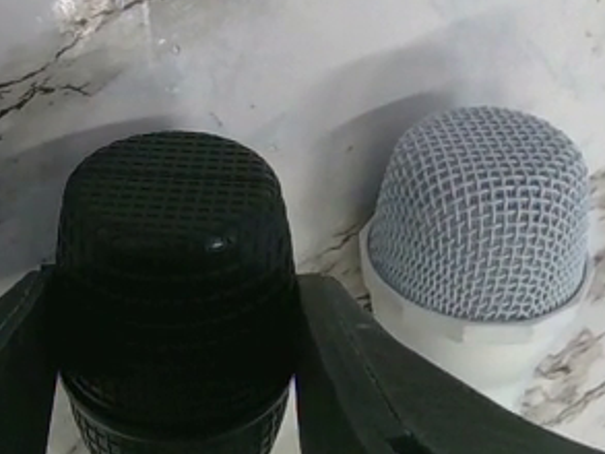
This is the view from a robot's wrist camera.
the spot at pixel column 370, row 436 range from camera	8 centimeters.
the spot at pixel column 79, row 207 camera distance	13 centimeters.
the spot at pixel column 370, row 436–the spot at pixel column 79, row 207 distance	7 centimeters.
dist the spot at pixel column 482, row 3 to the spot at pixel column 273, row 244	9 centimeters.
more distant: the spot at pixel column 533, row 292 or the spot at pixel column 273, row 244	The spot at pixel column 533, row 292.
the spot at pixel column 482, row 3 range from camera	18 centimeters.
